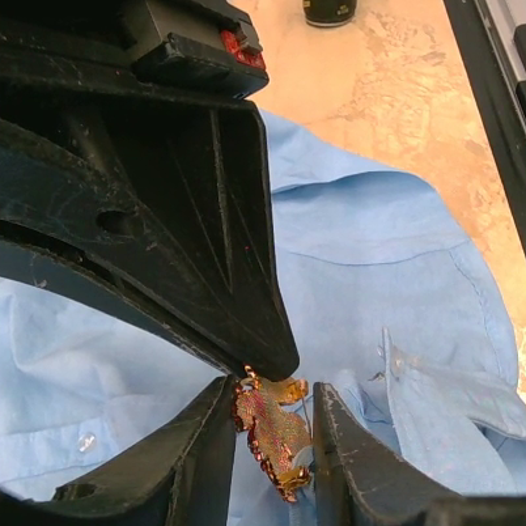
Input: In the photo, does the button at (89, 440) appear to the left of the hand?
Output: Yes.
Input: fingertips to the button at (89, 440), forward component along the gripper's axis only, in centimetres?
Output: 7.6 cm along the approach axis.
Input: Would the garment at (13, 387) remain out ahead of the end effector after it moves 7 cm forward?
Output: Yes.
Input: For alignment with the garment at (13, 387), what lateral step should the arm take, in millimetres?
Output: 191 mm to the left or so.
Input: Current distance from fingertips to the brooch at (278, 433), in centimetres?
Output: About 1.3 cm.
